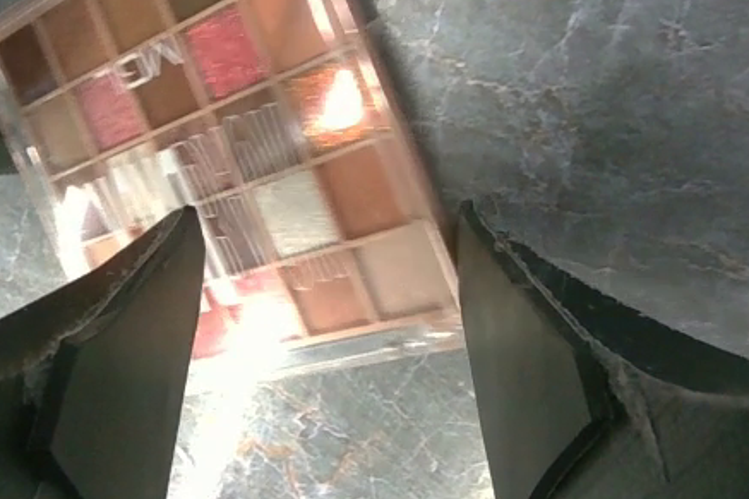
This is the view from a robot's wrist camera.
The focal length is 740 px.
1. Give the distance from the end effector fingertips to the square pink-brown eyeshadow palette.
2.0 inches
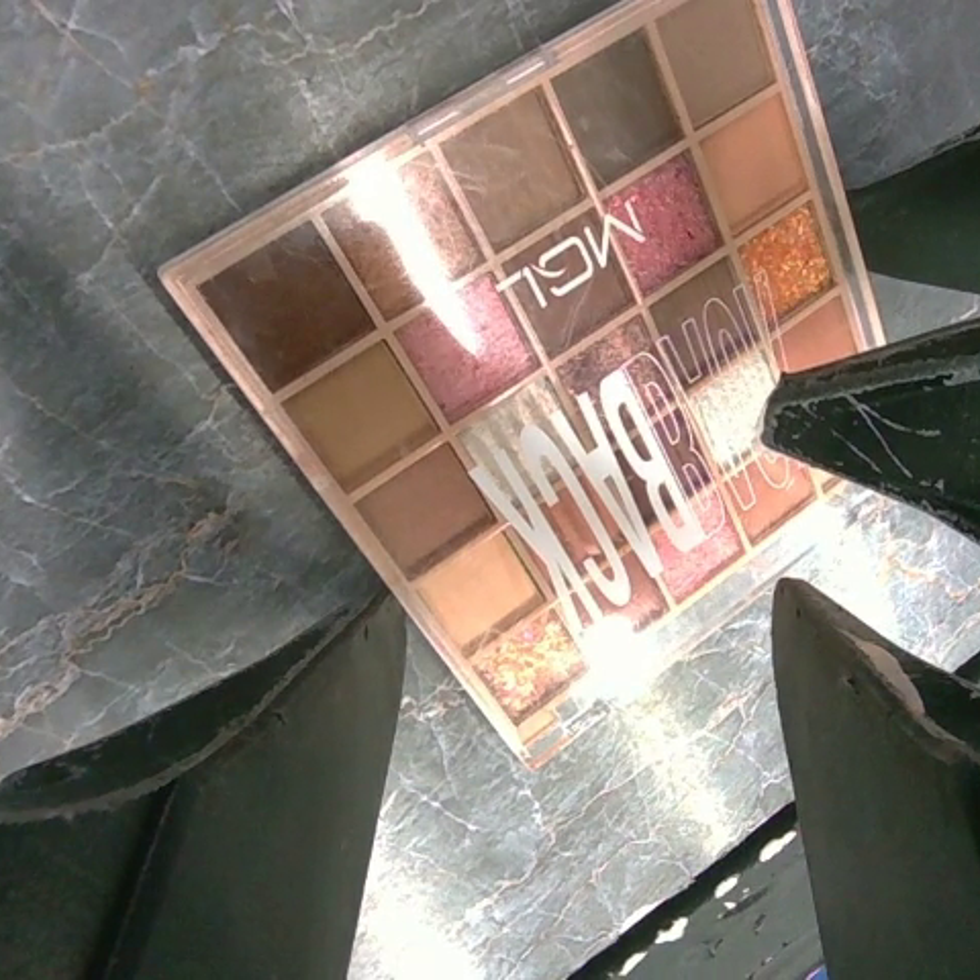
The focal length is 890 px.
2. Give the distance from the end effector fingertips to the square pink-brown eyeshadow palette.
1.9 inches
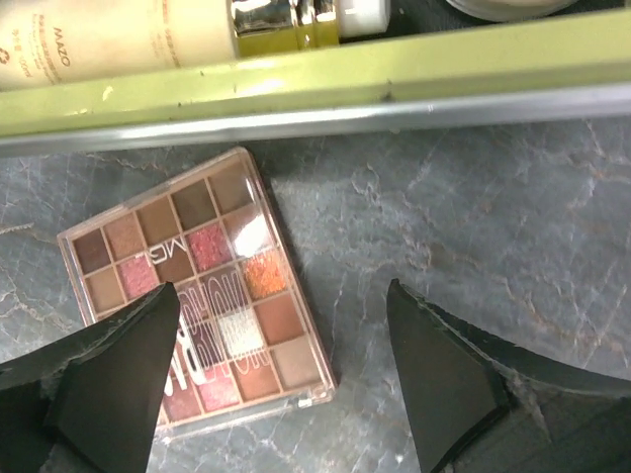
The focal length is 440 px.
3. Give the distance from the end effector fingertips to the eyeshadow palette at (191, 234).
2.3 inches
